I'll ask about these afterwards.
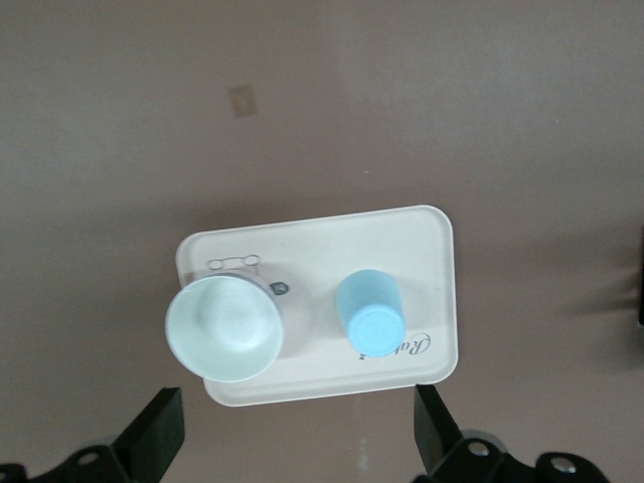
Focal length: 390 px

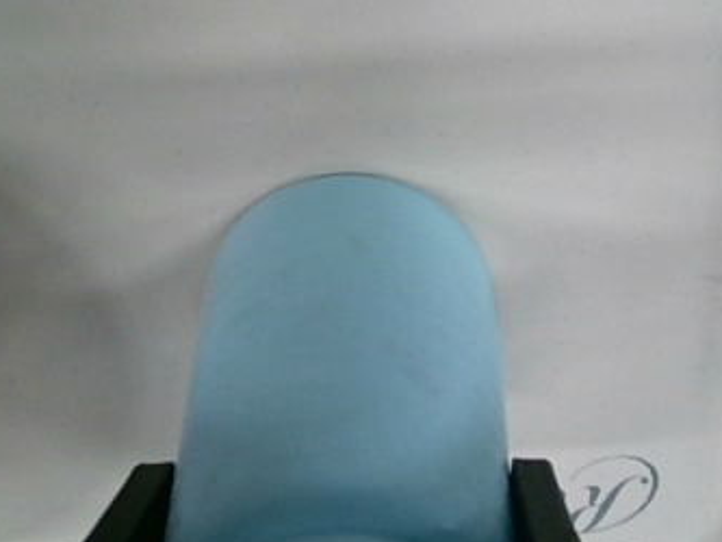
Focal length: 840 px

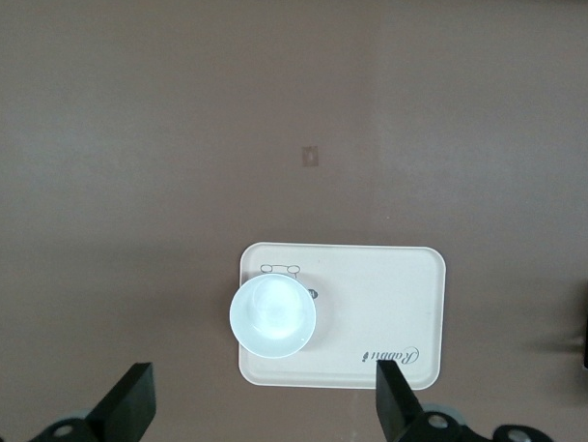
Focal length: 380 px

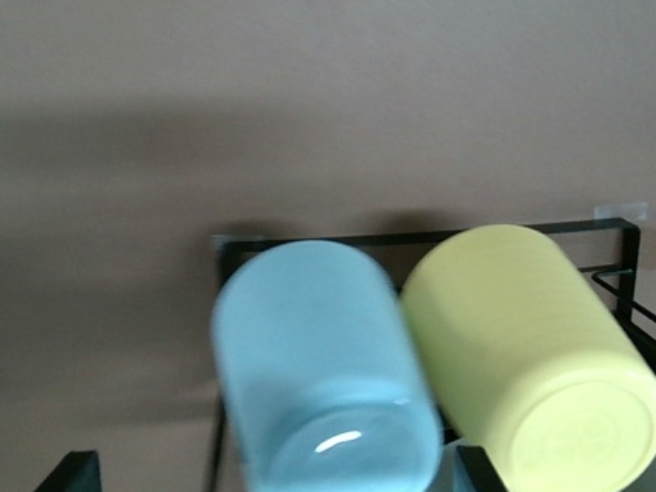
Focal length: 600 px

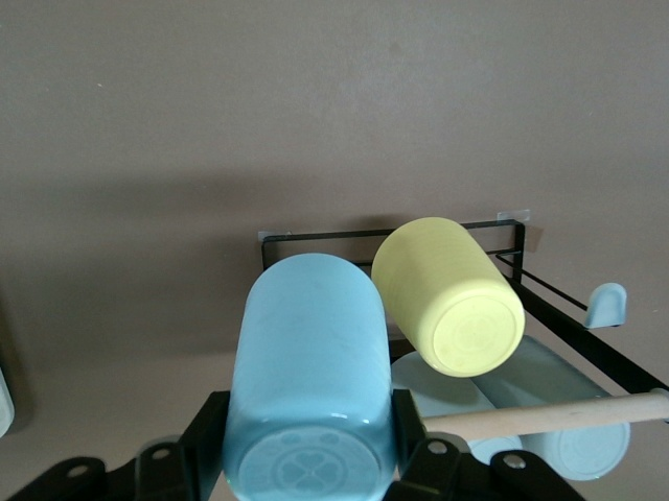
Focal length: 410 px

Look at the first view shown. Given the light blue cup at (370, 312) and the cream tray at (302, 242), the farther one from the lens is the cream tray.
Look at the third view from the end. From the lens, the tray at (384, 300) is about 22.2 in away.
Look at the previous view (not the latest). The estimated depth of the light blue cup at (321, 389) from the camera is 6.9 in.
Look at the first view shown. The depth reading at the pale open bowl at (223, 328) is 17.4 in.
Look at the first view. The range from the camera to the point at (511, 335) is 18.4 in.
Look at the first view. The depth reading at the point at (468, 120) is 16.0 in.
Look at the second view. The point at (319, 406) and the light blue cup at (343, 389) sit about 0.2 in from each other.
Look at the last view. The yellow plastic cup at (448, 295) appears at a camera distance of 7.7 in.
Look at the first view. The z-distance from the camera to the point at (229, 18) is 15.0 in.
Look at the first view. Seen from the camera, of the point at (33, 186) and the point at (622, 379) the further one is the point at (622, 379).
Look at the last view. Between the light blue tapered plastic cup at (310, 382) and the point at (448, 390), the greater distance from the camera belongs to the point at (448, 390).
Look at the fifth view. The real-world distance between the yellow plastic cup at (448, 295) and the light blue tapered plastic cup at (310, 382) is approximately 4.0 in.
